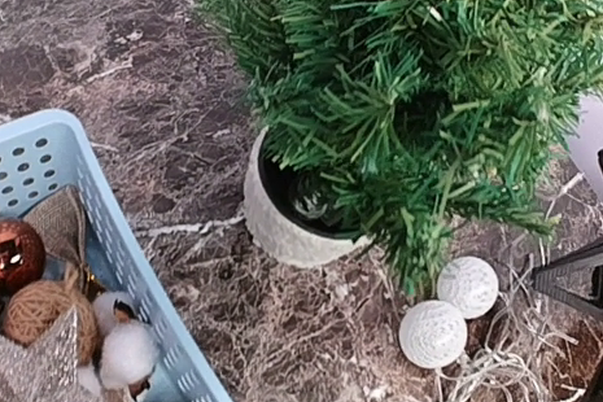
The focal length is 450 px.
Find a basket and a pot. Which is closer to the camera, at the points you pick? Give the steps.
Basket: at (34, 154), depth ≈ 21.5 cm
Pot: at (302, 244), depth ≈ 27.6 cm
Comparison: 21.5 < 27.6
Closer: basket
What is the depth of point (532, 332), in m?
0.389
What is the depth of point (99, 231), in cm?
24.1
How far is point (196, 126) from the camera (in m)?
0.342
